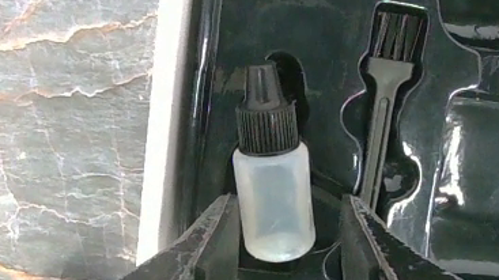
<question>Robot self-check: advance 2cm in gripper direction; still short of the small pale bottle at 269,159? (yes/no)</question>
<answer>No.</answer>
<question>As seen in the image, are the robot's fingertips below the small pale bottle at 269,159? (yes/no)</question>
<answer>Yes.</answer>
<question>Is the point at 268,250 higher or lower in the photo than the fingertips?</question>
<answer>Lower.</answer>
